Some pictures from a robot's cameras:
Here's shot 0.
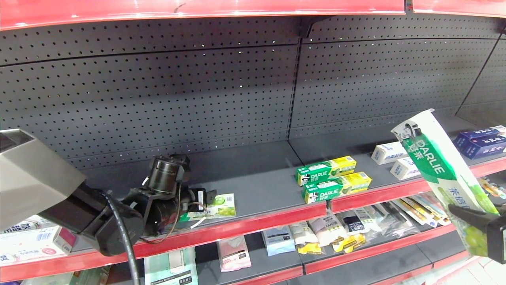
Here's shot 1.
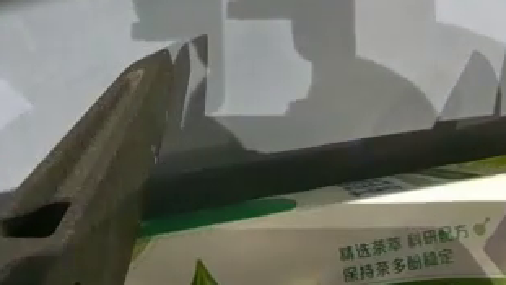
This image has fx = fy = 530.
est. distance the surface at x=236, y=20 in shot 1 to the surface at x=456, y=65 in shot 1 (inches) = 2.7
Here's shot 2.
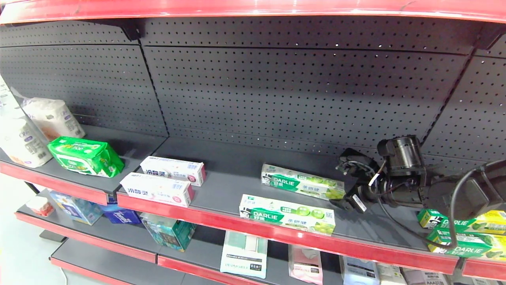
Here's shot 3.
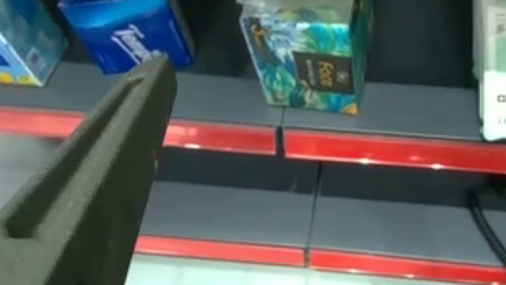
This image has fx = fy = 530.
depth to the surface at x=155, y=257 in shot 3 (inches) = 49.9
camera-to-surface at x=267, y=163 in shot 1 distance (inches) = 6.3
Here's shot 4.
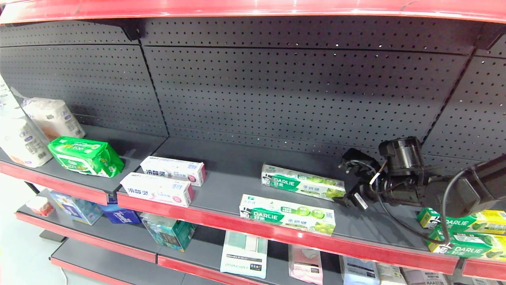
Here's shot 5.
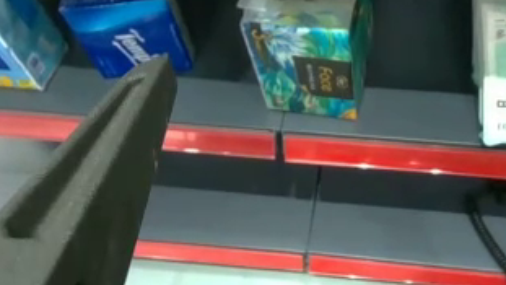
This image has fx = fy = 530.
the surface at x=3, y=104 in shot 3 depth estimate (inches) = 35.1
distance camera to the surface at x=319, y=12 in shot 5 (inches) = 24.2
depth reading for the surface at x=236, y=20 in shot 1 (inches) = 6.4
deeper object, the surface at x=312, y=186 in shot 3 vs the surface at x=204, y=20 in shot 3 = surface at x=312, y=186 in shot 3
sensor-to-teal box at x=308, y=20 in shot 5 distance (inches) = 24.1
